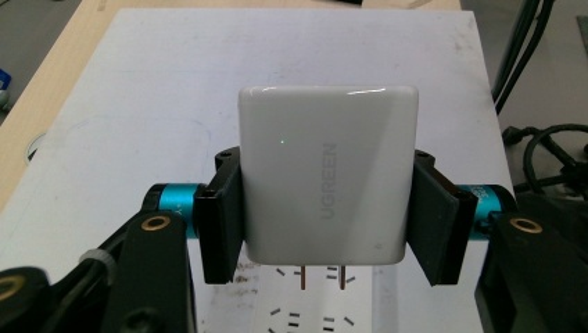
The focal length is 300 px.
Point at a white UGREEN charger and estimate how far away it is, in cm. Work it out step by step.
Position in the image: (327, 135)
Edges: (327, 86), (327, 264)
Span in the image = 264 - 86 = 178 px
Actual span ~ 5.4 cm
Depth = focal length * actual span / span in the image = 300 * 5.4 / 178 = 9.1 cm
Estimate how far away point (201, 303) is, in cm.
25.6
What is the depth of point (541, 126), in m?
0.905
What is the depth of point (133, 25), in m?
0.426
